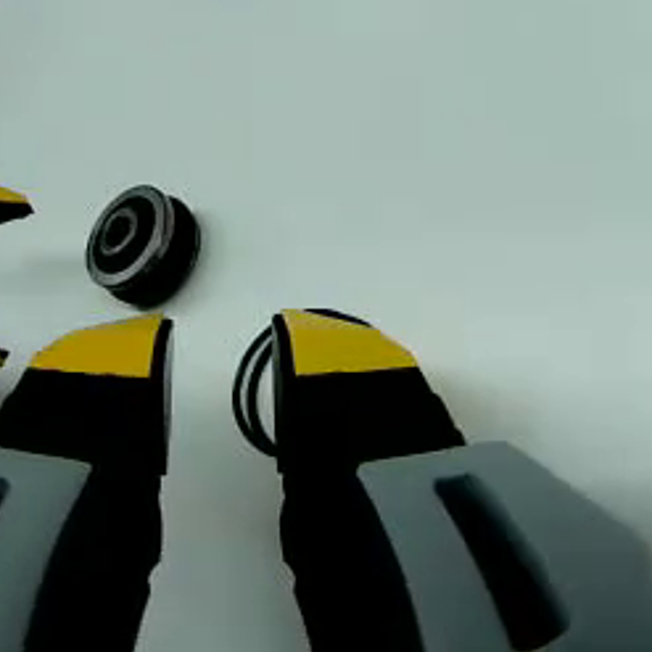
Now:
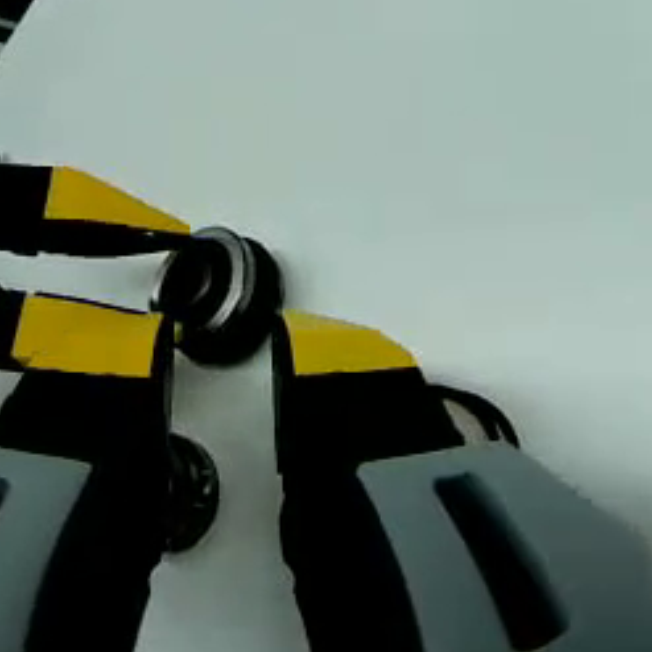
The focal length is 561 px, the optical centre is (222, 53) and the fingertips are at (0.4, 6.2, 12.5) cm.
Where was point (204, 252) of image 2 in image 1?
[133, 207]
